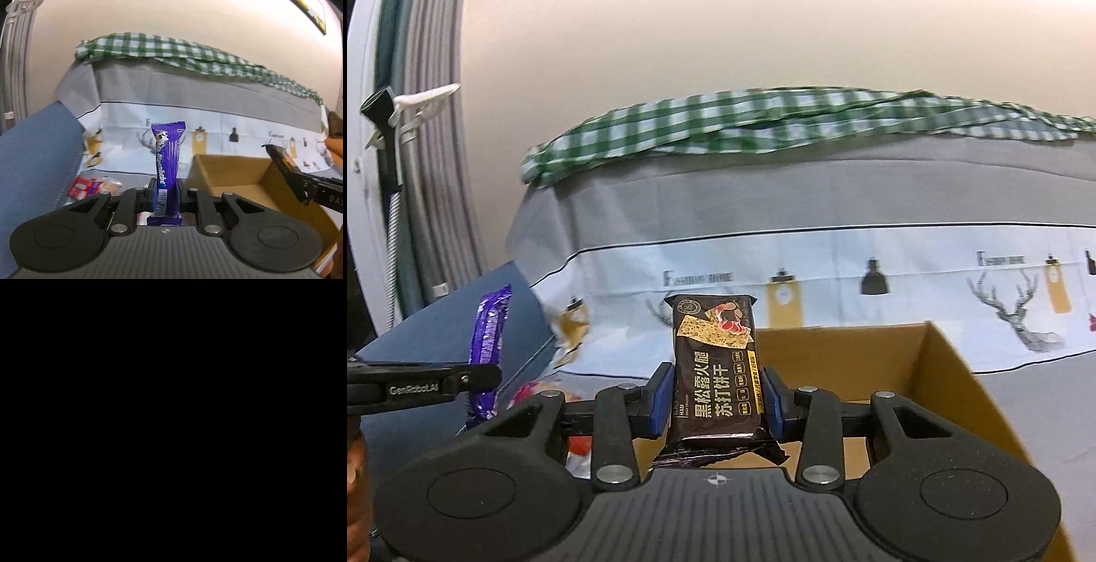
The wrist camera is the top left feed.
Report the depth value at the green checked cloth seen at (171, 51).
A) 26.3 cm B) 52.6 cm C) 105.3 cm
B
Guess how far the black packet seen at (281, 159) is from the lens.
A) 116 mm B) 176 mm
B
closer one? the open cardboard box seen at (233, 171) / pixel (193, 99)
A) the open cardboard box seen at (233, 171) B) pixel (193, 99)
A
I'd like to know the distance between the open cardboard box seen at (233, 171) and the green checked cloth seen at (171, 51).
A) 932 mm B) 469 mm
B
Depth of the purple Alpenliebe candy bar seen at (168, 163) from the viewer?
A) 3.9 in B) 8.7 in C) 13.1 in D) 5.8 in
D
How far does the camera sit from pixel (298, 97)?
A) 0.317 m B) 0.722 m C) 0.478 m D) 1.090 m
B
